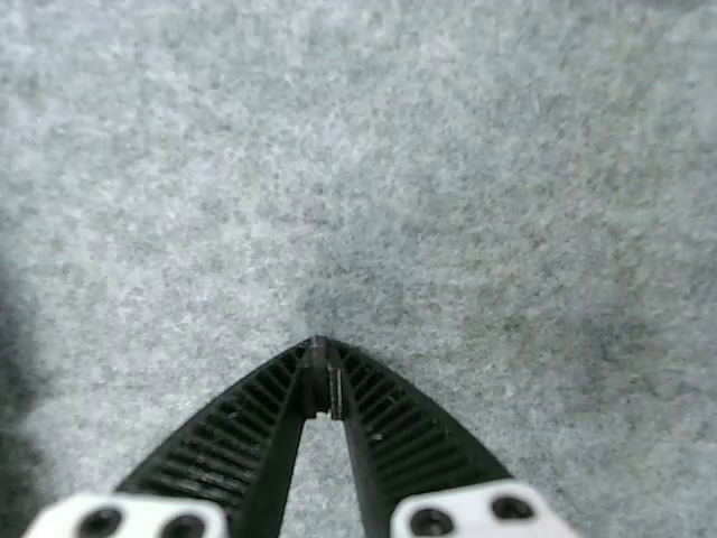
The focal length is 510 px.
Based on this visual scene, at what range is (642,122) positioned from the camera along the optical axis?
4.18 inches

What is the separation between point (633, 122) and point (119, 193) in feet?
0.361

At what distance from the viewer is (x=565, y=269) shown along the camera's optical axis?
0.115 m

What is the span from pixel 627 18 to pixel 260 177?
81mm

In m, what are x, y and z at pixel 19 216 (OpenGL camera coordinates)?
(-0.072, 0.010, -0.113)

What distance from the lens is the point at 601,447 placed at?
12.7cm

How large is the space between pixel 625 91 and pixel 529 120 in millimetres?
20

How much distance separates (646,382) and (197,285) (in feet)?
0.355

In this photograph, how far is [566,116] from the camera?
0.106 metres

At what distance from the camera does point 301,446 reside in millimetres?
128

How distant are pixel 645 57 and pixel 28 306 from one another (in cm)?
14.4

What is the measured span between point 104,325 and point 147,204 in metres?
0.031

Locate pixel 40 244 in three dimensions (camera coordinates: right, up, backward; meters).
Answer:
(-0.069, 0.004, -0.115)

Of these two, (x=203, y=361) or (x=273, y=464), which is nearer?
(x=273, y=464)

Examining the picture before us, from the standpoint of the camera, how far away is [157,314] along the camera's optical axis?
0.390 feet

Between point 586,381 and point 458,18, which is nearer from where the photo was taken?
point 458,18

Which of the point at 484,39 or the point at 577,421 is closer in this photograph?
the point at 484,39

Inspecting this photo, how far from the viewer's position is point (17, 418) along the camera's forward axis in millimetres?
127

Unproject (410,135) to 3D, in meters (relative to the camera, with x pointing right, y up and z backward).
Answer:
(0.013, 0.027, -0.107)

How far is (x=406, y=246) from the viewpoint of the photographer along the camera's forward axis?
4.48 inches

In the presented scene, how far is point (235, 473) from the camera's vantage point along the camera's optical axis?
0.083 meters
